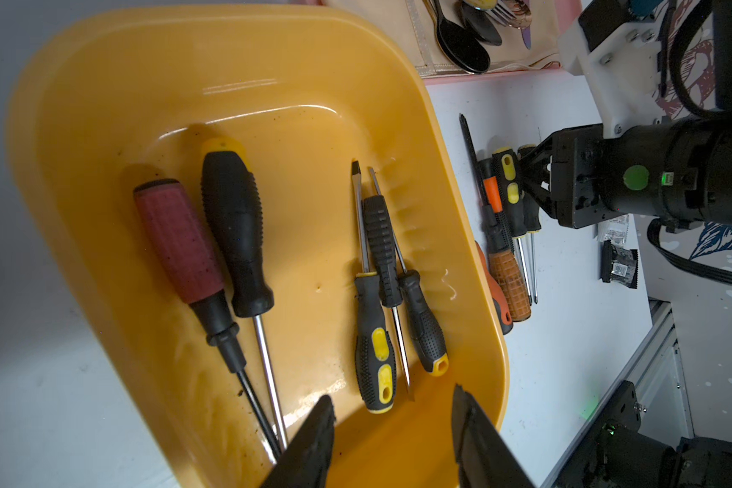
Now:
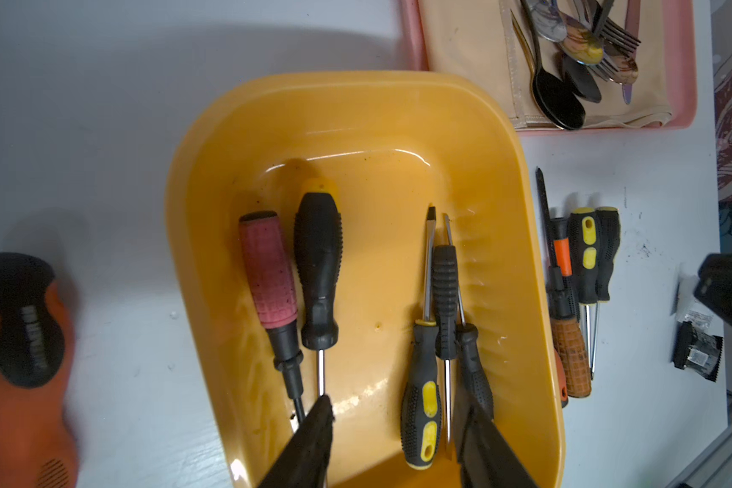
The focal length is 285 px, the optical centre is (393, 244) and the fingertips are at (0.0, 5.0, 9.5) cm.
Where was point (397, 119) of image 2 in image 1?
[296, 68]
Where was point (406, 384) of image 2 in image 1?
[356, 337]
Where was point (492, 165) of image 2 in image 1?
[400, 108]
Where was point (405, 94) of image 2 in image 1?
[293, 34]
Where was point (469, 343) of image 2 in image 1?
[412, 286]
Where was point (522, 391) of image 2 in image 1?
[468, 322]
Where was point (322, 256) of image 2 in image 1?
[238, 217]
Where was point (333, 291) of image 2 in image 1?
[259, 254]
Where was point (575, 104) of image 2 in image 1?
[478, 49]
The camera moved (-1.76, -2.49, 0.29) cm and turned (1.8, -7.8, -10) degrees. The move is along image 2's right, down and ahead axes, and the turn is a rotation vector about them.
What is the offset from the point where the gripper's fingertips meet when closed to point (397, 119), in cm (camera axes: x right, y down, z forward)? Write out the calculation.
In image 1: (296, 68)
Lens distortion: small
Without the rotation = (296, 68) rotated by (-1.8, 7.8, 10) degrees = (368, 75)
Shift in y = 75 - 119 = -44 px
Pixels from centre = 75 - 244 = -169 px
Depth = (focal length * move down - pixels from centre * move ahead) / shift = (285 * (-2.49) - (-169) * 0.29) / (-44) = (-709.65 - (-49.01)) / (-44) = -660.64 / (-44) = 15.0 cm
Right of the camera ~ 0.2 cm
Down from the camera ~ -6.2 cm
Offset = (right, down, depth) - fingertips = (0.2, -6.2, 15.0) - (0.0, 5.0, 9.5) = (0.2, -11.2, 5.5) cm
Between the fingers? no
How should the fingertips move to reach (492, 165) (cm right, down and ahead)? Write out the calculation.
In image 1: (400, 108)
Lens distortion: small, but non-square pixels can throw off triangulation
Estimated depth ~ 16.4 cm
Right of the camera ~ 5.7 cm
Down from the camera ~ -4.2 cm
Offset = (right, down, depth) - fingertips = (5.7, -4.2, 16.4) - (0.0, 5.0, 9.5) = (5.7, -9.2, 6.9) cm
Between the fingers? no
